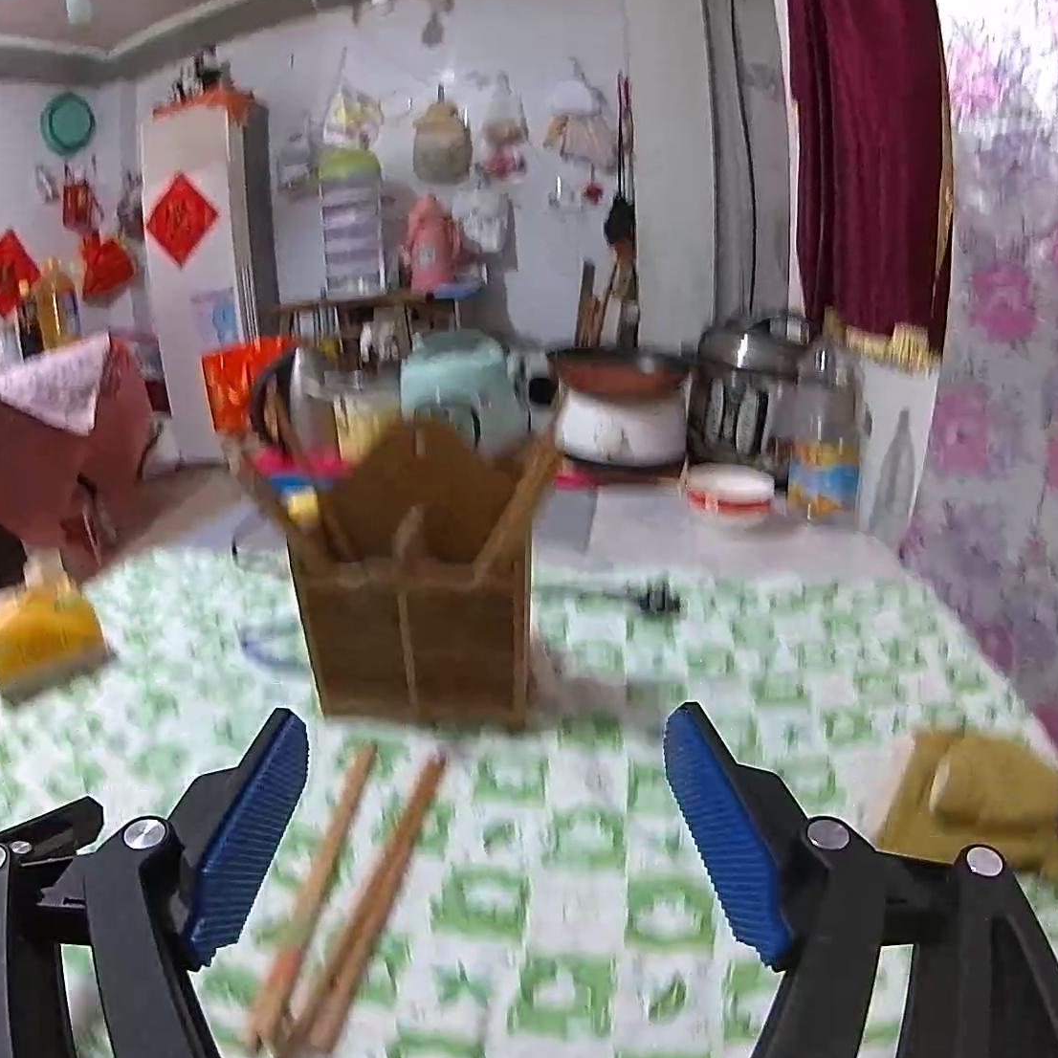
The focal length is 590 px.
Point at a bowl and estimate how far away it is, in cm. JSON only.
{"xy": [733, 495], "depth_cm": 69.1}
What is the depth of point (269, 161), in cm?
210.2
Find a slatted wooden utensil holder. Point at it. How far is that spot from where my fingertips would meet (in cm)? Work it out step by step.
Where the fingertips would meet: at (491, 724), depth ≈ 12.9 cm
Slatted wooden utensil holder: at (414, 625), depth ≈ 35.8 cm
Forward = object depth − fingertip depth = 35.8 − 12.9 = 22.9 cm
Right of the fingertips ≈ -4.5 cm
Down from the fingertips ≈ 0.2 cm
Straight-line distance = √(forward² + right² + down²) = √(22.9² + (-4.5)² + 0.2²) = 23.3 cm
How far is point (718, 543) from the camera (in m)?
0.682
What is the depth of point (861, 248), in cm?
72.8
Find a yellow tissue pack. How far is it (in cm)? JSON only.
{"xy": [42, 633], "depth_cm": 39.8}
